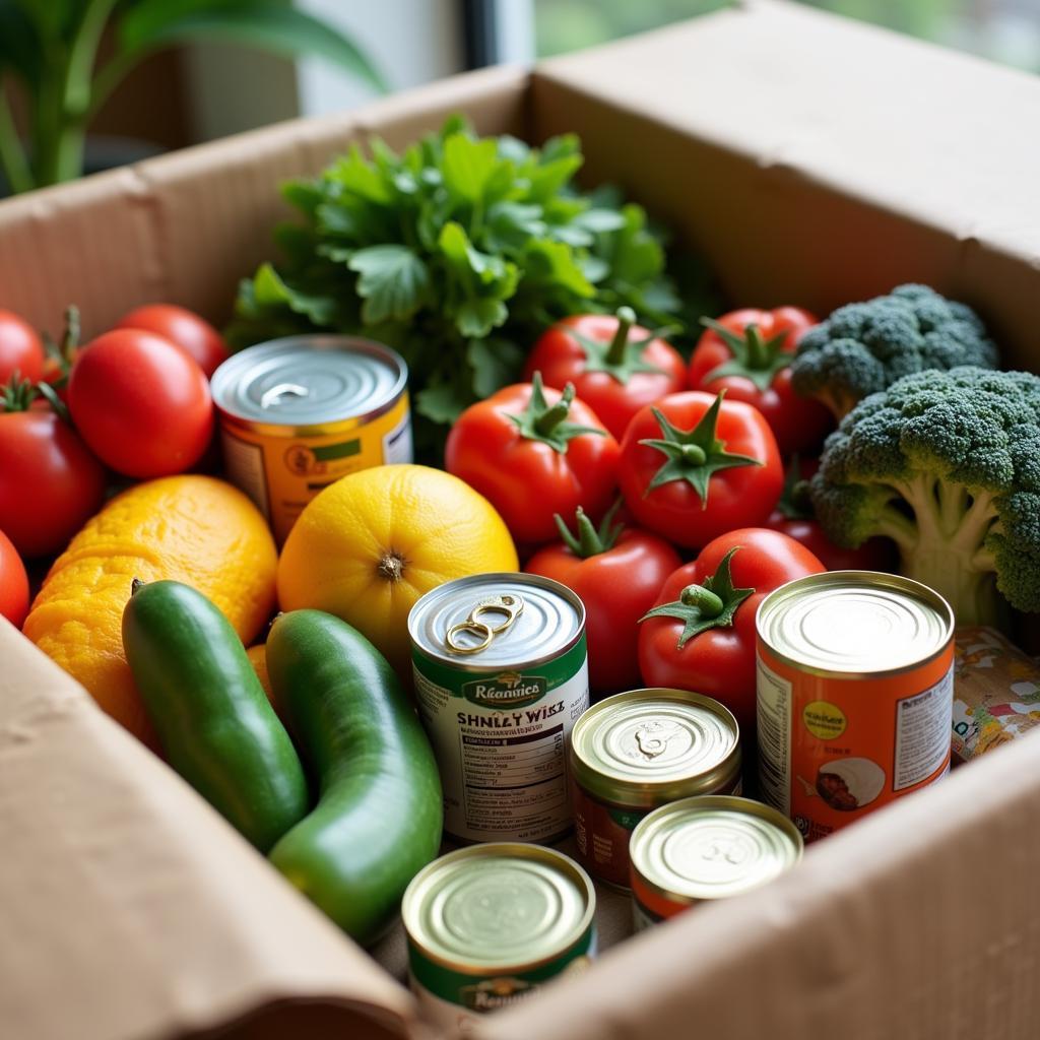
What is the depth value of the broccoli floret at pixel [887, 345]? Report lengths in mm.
Looks like 870 mm.
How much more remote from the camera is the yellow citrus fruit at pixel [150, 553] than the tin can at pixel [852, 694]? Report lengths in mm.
Roughly 127 mm.
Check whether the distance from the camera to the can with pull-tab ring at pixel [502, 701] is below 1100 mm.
yes
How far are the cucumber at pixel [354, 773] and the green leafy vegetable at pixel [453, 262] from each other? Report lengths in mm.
~287 mm
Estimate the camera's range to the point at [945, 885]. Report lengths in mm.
I'd estimate 627 mm.
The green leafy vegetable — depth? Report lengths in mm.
Roughly 931 mm.
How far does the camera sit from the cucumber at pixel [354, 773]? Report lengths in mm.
That's 731 mm.
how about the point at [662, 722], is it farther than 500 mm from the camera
yes
